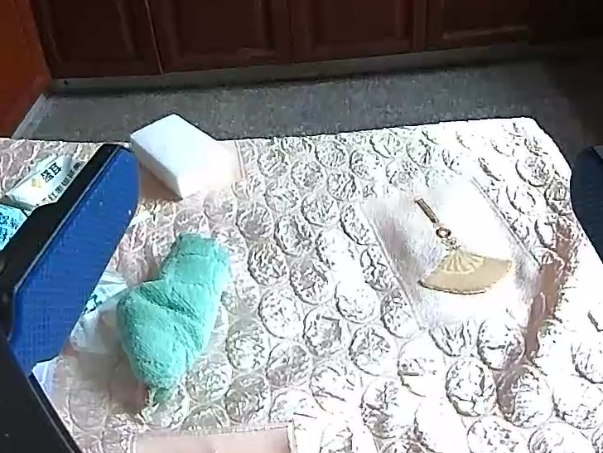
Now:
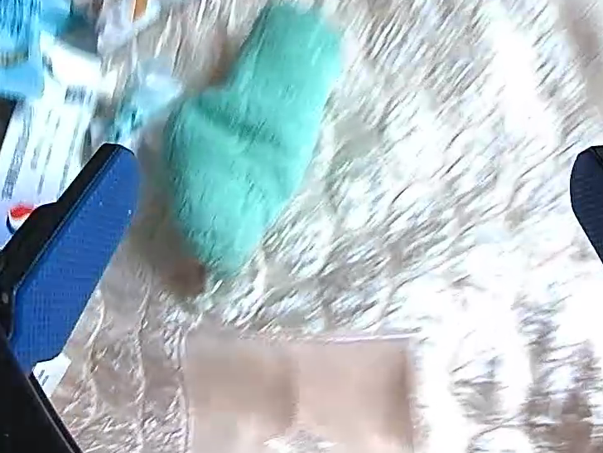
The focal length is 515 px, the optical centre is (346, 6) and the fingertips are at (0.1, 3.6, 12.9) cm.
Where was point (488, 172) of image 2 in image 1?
[333, 331]
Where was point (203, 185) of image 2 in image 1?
[146, 334]
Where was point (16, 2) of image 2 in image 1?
out of view
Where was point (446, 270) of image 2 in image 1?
[307, 386]
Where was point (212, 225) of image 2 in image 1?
[153, 357]
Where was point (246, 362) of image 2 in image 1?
[179, 450]
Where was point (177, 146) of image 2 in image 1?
[129, 311]
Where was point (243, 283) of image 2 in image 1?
[173, 404]
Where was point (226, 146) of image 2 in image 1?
[160, 313]
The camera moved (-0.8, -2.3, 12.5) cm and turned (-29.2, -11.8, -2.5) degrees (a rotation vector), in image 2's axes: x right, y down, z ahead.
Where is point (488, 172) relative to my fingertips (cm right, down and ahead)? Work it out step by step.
Same point in image 1: (333, 331)
Lens distortion: too large to triangulate
Depth ~ 18.0 cm
Right of the camera ~ 5.3 cm
Down from the camera ~ 6.2 cm
From the fingertips = (right, down, depth) - fingertips = (5.3, 6.2, 18.0) - (0.1, 3.6, 12.9) = (5.2, 2.6, 5.1) cm
Between the fingers? no
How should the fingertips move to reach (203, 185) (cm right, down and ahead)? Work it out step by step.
Same point in image 1: (146, 334)
Lens distortion: too large to triangulate
Depth ~ 18.2 cm
Right of the camera ~ -5.4 cm
Down from the camera ~ 6.8 cm
From the fingertips = (right, down, depth) - fingertips = (-5.4, 6.8, 18.2) - (0.1, 3.6, 12.9) = (-5.5, 3.2, 5.3) cm
Between the fingers? no
